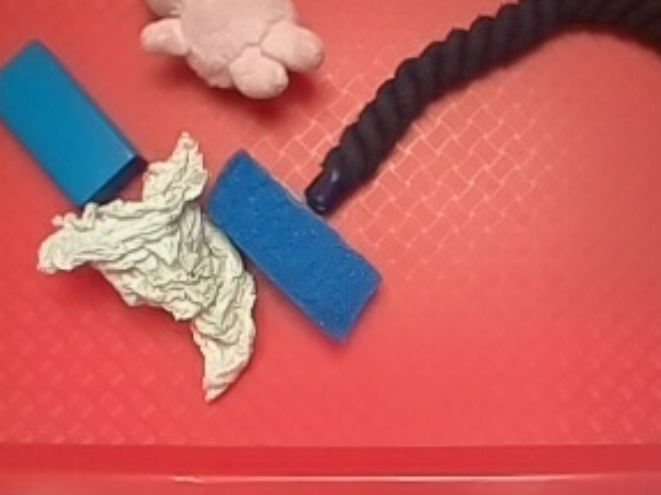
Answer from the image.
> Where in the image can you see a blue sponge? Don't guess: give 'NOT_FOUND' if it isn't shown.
(295,240)
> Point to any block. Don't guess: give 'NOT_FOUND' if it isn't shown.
(61,123)
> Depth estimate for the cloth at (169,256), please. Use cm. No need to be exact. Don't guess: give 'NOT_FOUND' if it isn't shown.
26 centimetres
